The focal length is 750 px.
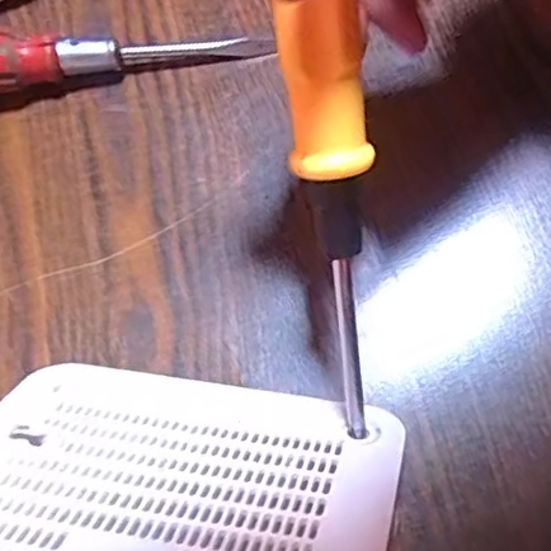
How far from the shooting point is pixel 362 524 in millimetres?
181

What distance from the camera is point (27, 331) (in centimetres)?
25.8

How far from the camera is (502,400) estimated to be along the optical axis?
0.764ft

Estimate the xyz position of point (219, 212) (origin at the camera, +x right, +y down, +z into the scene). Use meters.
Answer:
(-0.019, -0.022, 0.266)

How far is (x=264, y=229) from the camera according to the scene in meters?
0.262

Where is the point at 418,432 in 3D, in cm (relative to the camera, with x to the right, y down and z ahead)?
(4.5, 4.9, 23.1)

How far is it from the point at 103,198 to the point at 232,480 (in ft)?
0.394

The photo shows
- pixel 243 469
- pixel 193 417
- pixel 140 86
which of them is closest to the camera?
pixel 243 469

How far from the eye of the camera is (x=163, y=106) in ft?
0.925

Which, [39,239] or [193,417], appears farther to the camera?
[39,239]

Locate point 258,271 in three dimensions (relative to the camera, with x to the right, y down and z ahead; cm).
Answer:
(-0.5, -0.2, 25.6)

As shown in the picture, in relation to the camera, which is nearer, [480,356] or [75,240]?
[480,356]

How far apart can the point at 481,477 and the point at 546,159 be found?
0.374ft

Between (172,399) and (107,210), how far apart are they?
77 millimetres

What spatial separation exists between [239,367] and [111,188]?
0.081 metres

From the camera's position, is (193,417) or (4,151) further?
(4,151)

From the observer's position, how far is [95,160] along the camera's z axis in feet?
0.910

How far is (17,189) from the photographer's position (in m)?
0.277

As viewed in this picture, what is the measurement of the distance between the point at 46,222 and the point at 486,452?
0.168 meters

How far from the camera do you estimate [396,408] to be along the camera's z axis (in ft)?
0.770

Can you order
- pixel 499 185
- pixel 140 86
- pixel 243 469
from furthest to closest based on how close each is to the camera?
pixel 140 86, pixel 499 185, pixel 243 469

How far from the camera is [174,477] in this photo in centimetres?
19.9

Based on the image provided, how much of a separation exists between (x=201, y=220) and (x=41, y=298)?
0.195 feet
